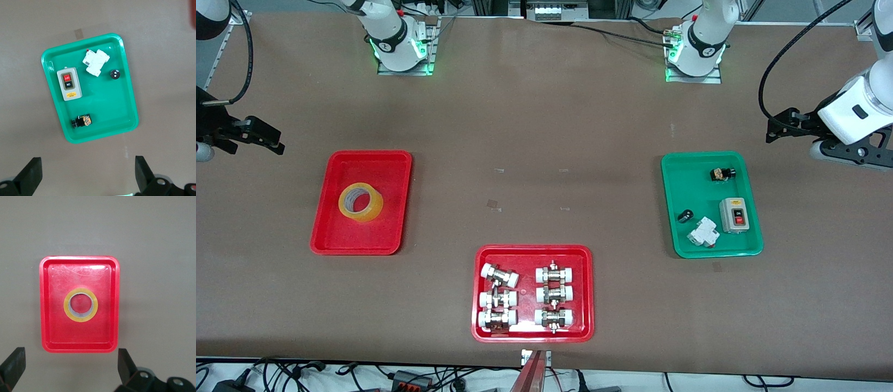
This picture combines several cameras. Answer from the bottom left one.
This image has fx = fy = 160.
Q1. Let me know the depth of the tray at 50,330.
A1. 571 millimeters

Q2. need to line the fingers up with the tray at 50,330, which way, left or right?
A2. Left

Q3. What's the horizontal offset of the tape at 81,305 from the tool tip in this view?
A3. 4 millimeters to the right

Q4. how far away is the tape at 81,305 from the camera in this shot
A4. 563 millimeters

